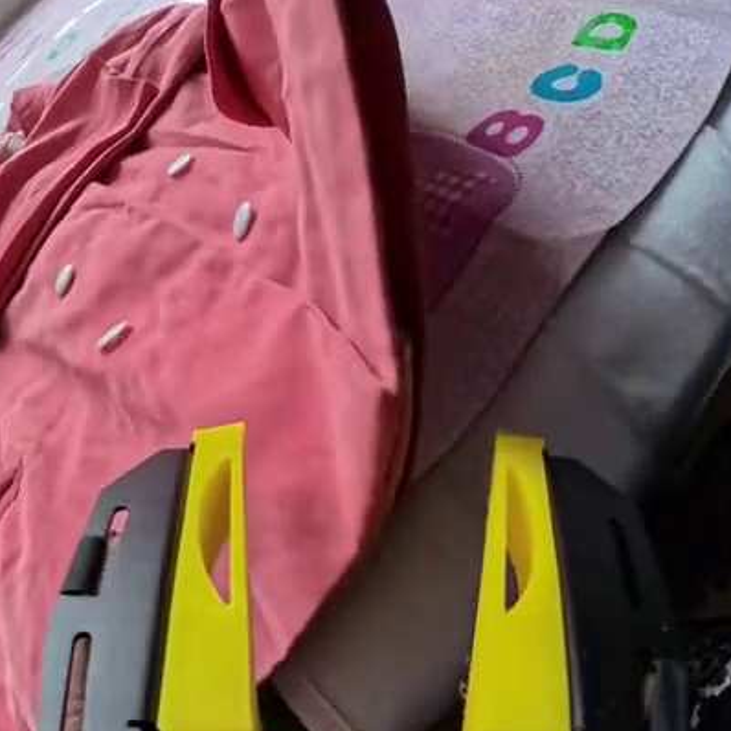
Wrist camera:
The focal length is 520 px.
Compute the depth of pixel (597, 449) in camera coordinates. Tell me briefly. Relative to the camera, pixel (597, 449) sits at a depth of 290 mm.
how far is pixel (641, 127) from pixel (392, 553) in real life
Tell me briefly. Taking depth into account, pixel (392, 553) and pixel (641, 127) are 373 mm apart.
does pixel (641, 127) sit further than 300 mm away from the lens Yep.
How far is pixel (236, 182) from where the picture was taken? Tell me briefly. The distance from the camera to pixel (236, 182) is 470 mm.
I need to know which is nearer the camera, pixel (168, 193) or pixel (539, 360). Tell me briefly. Of pixel (168, 193) and pixel (539, 360), the one in front from the camera's view is pixel (539, 360).
